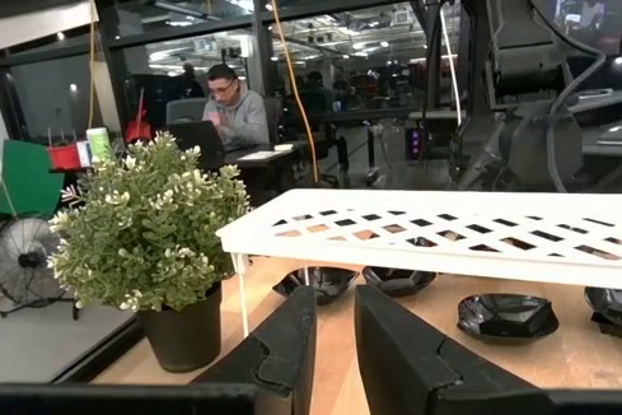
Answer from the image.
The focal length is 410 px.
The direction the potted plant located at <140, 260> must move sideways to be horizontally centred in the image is right.
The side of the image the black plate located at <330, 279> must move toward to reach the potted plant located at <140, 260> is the left.
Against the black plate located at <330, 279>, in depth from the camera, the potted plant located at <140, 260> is closer.
